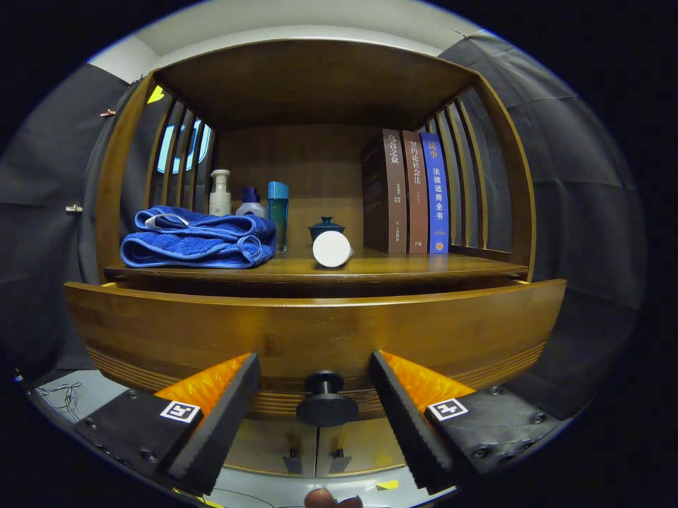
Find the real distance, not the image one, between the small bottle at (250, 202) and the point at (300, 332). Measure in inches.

14.1

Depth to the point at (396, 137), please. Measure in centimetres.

37.9

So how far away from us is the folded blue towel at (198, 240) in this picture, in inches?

8.3

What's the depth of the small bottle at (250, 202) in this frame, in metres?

0.417

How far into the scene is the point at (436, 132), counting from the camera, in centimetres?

41.1

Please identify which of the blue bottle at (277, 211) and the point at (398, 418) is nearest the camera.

point at (398, 418)

